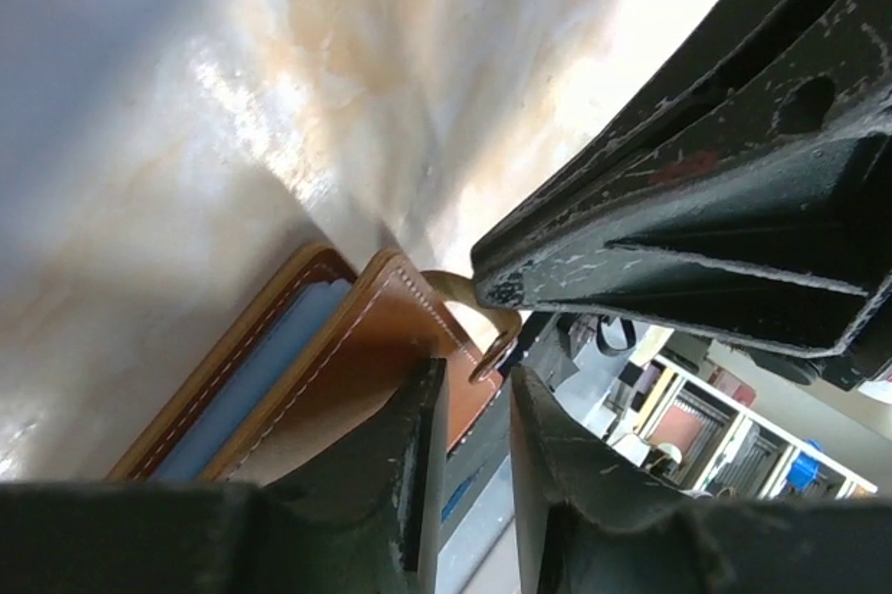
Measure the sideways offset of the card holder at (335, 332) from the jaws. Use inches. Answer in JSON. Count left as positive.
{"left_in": 1.0}
